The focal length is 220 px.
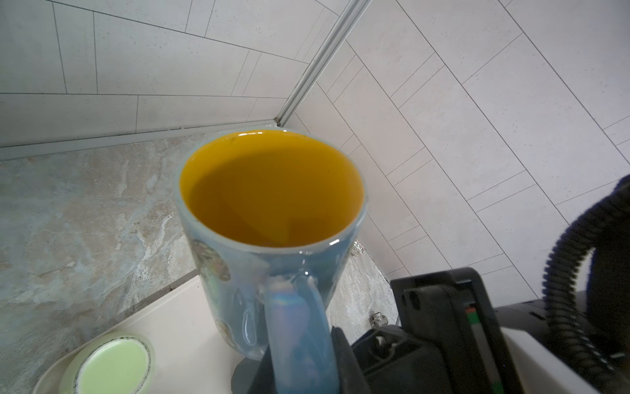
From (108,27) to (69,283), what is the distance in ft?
1.09

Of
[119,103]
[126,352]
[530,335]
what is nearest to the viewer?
[530,335]

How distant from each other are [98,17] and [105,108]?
145 millimetres

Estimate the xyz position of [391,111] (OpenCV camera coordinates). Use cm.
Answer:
(24.9, -25.9, 62.2)

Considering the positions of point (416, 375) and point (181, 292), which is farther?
point (181, 292)

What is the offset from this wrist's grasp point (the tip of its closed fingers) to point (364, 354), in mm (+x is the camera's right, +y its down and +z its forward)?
(30, 15, 13)

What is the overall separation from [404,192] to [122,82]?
2.308 ft

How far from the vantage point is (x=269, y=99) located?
2.240 ft

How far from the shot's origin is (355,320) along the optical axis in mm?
562

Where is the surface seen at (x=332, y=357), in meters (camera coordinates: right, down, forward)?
(0.009, 0.041, 0.065)

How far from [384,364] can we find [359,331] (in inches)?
20.78

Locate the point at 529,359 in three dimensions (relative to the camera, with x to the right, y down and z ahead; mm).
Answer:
(85, 52, 82)

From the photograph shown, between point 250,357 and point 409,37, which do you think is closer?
point 250,357

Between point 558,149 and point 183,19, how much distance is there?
77.9 cm

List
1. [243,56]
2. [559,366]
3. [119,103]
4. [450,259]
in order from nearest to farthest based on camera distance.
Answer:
[559,366]
[119,103]
[243,56]
[450,259]

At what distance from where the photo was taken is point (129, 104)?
16.21 inches

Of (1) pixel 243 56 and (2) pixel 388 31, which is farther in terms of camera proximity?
(2) pixel 388 31

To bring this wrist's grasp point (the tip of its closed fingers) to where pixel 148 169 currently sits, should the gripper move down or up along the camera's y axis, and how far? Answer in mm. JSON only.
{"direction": "up", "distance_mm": 125}

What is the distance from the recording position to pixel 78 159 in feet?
1.20

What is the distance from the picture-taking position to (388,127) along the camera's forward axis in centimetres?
64.0

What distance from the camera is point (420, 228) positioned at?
26.93 inches

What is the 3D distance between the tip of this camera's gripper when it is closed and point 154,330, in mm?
335

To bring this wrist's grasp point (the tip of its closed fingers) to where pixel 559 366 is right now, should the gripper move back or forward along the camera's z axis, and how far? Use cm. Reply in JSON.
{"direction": "back", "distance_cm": 1.7}

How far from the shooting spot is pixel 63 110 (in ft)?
1.15

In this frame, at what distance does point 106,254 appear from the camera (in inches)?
13.08

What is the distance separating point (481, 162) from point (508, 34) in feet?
0.82

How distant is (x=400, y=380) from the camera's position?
0.09m
